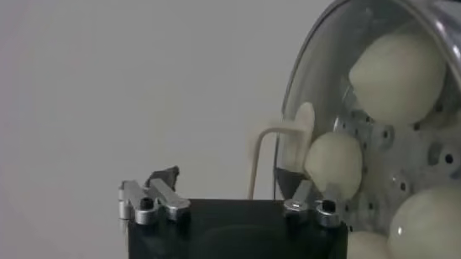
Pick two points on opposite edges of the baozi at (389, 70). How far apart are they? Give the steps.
True span ≈ 6.7 cm
Opposite edges: (364, 51), (434, 104)
Span in the image = √((434 - 364)² + (104 - 51)²) = 88 px
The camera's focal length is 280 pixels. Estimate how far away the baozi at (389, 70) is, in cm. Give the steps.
Distance from the camera = focal length · true span / span in the image = 280 · 6.7 / 88 = 21.3 cm
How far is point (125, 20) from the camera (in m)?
0.48
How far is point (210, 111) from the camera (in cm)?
51.7
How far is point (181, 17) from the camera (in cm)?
48.3
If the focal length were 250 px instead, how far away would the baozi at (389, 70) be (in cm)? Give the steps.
Distance from the camera = focal length · true span / span in the image = 250 · 6.7 / 88 = 19.0 cm
